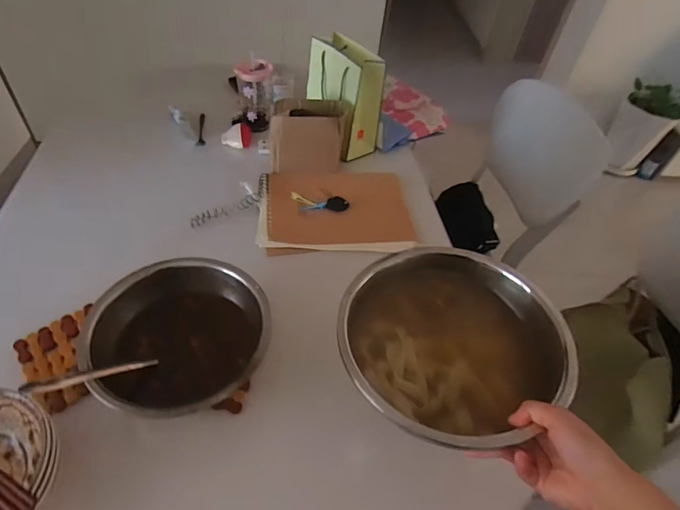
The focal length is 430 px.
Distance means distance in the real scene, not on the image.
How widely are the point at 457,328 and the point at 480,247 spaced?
73.1 cm

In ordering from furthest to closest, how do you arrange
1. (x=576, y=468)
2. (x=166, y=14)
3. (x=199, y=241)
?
(x=166, y=14)
(x=199, y=241)
(x=576, y=468)

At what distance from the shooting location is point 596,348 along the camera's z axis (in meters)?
0.901

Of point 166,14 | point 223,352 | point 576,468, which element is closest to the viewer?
point 576,468

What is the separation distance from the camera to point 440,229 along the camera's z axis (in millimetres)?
869

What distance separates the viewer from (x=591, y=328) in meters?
0.906

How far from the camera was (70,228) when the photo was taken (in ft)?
2.724

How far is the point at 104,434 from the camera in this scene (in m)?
0.557

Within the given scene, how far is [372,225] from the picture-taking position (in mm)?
828

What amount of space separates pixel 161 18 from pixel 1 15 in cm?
76.3

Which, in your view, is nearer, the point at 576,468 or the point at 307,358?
the point at 576,468

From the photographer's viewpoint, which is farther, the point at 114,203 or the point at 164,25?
the point at 164,25

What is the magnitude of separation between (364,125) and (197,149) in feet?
1.296

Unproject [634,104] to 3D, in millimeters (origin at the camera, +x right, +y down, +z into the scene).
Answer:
(1522, -782, 2265)

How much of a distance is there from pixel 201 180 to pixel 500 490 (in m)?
0.821

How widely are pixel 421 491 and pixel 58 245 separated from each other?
0.780 m

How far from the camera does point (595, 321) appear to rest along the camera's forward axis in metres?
0.893

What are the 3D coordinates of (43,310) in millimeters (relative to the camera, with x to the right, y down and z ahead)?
(-529, 98, 737)

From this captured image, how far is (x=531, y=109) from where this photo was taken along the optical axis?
3.598 ft

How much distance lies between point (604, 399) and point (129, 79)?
1876mm

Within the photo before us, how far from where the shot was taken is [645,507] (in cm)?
33.4

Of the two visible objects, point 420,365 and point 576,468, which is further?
point 420,365

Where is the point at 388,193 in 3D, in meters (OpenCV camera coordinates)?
(0.100, -0.128, 0.888)
